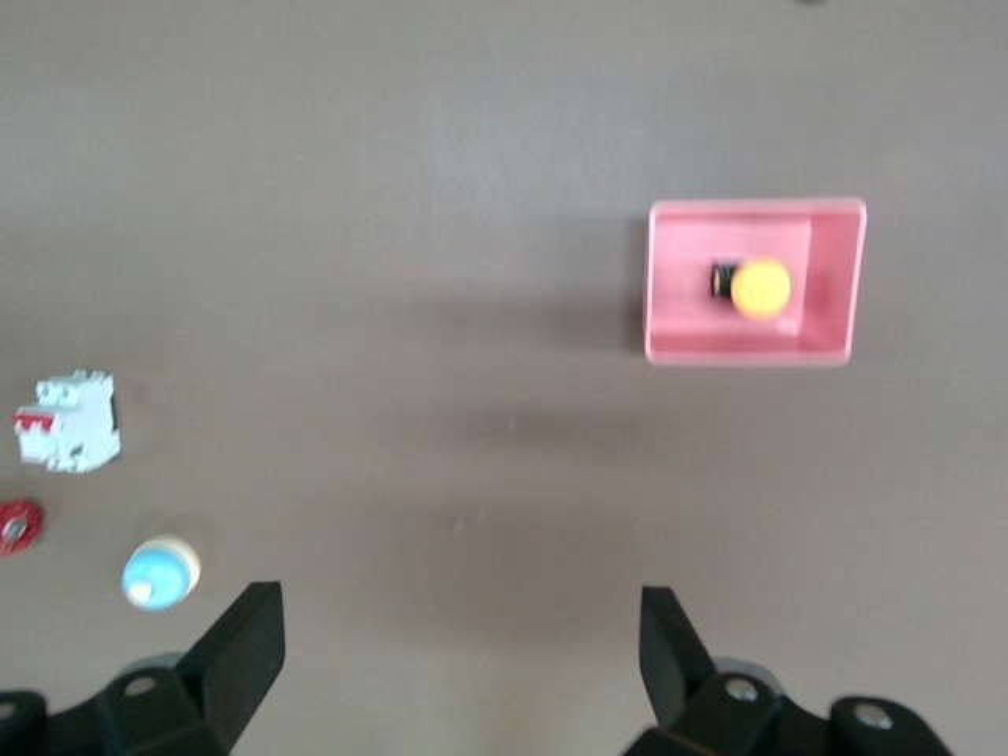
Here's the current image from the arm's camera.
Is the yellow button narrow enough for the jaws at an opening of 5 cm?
Yes
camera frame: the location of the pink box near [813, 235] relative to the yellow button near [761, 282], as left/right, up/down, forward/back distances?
6.7 cm right, then 4.7 cm up, then 6.3 cm forward
